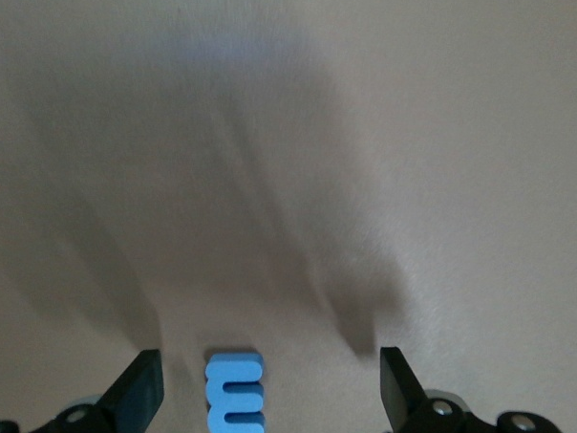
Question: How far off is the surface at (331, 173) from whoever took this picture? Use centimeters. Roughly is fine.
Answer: It's 15 centimeters away.

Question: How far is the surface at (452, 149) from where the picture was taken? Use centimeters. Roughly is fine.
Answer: 15 centimeters, roughly.

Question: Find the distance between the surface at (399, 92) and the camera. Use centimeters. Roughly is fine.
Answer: Estimated at 15 centimeters.

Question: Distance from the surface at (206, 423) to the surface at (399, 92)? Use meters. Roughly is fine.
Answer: I'd say 0.16 meters.

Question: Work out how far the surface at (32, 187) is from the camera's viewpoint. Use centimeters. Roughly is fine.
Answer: About 15 centimeters.

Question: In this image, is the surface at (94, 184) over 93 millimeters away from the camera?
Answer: yep

